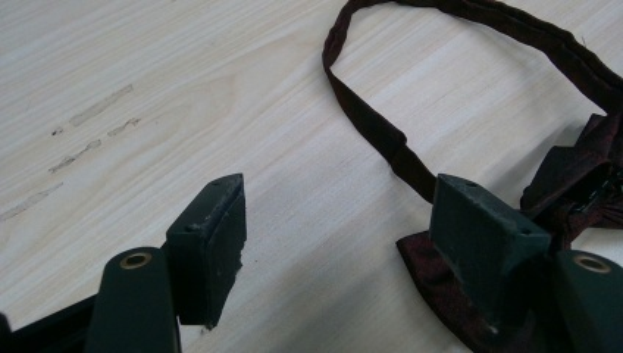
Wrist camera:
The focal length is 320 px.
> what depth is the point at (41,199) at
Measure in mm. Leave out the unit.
159
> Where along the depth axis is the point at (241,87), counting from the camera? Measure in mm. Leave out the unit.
180
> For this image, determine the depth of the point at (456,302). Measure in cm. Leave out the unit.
11.7
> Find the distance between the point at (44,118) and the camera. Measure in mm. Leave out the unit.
183
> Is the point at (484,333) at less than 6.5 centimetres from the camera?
Nope
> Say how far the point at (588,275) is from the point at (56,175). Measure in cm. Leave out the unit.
21.3
